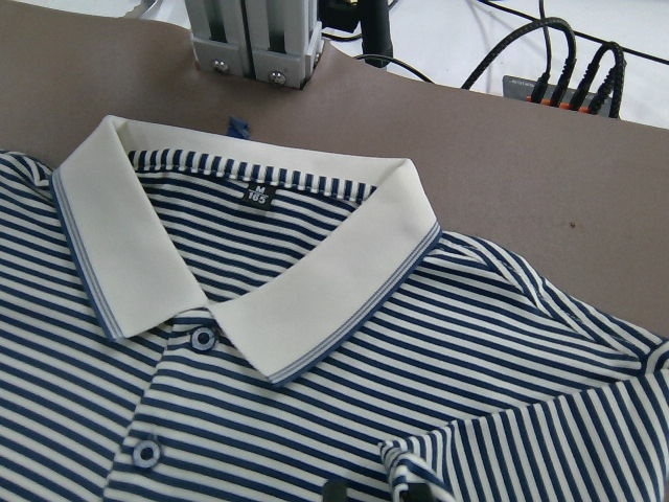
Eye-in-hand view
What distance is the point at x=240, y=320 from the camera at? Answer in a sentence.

The estimated depth of the point at x=240, y=320 from the camera is 21.7 centimetres.

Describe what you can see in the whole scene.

A navy and white striped shirt with a cream collar and round buttons lies spread out on a brownish-grey surface, with one sleeve angled across its front. Behind it are a grey metal structure, some black cables and a small device that several of the cables plug into.

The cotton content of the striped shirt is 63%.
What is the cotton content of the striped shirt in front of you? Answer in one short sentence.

The striped shirt's cotton content is 63%.

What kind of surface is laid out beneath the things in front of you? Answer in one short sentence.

They are on a flat, brownish-grey surface.

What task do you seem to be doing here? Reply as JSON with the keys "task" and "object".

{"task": "handling or folding a garment", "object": "striped collared shirt"}

